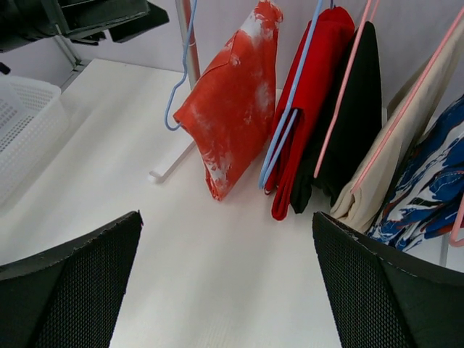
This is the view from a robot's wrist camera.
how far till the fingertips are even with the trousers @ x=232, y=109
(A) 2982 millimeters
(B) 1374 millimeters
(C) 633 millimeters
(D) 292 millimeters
D
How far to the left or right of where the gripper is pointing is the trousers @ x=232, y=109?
5 millimeters to the right
